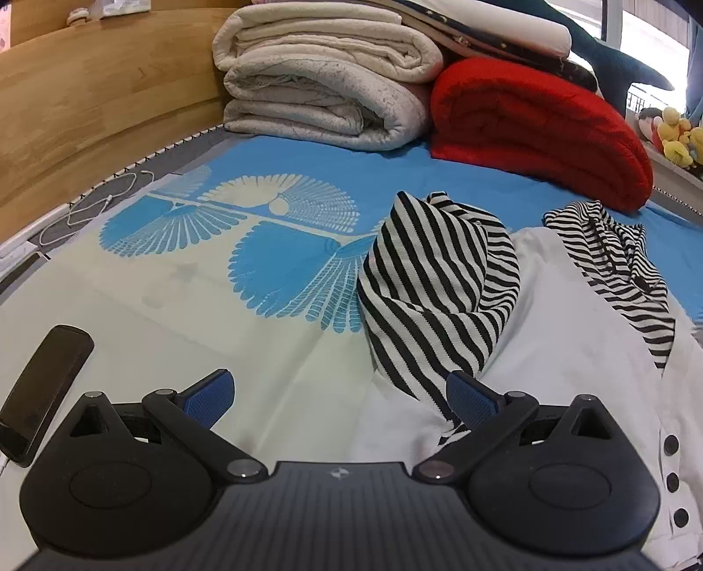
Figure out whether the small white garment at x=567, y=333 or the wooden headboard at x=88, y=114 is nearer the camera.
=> The small white garment, by the look of it.
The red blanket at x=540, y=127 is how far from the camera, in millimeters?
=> That's 531 mm.
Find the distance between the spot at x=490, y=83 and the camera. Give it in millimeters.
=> Looks like 515 mm.
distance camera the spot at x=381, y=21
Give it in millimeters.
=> Estimated at 573 mm.
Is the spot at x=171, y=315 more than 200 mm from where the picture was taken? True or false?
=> true
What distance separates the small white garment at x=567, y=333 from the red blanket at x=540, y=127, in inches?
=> About 19.9 in, straight-line.
